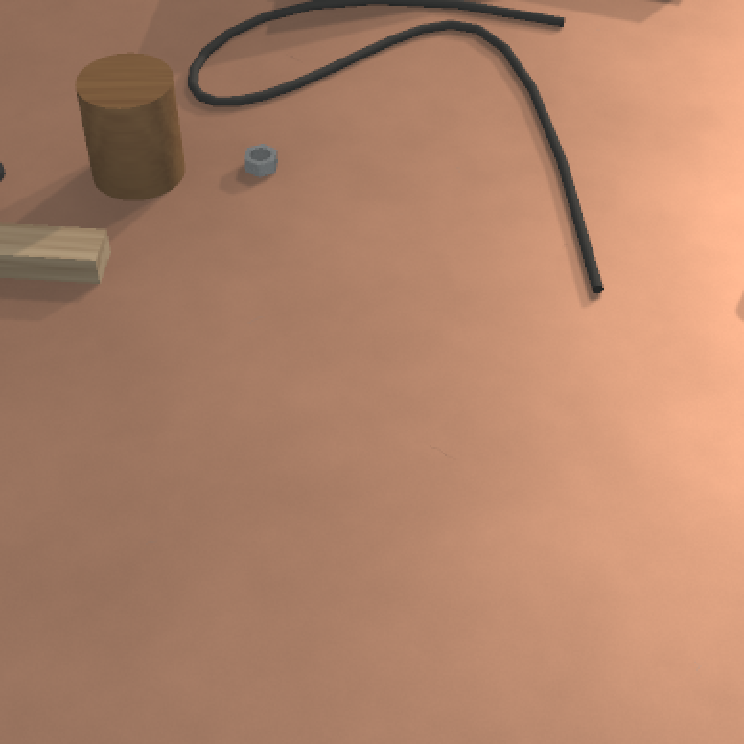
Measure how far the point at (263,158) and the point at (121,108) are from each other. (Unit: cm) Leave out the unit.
7.2

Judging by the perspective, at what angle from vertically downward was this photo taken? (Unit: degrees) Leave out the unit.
43

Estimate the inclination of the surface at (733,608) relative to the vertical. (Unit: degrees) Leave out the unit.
90

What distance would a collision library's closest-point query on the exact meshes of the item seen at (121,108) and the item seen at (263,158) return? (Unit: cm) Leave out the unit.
2.5

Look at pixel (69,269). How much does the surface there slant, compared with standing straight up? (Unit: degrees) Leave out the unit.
1

